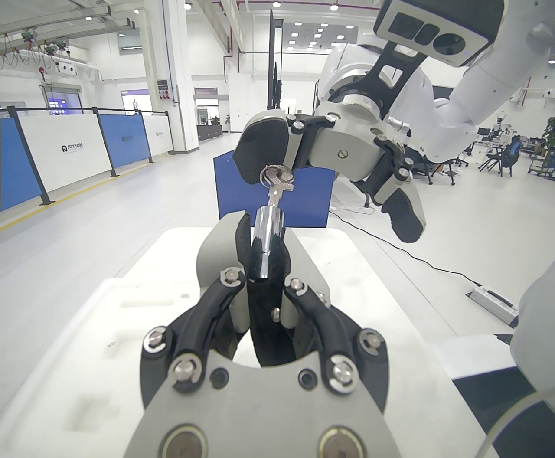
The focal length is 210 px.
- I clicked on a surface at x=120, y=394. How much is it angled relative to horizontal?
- 4°.
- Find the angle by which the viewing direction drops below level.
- 26°.
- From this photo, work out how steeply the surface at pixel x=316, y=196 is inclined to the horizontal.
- 89°.
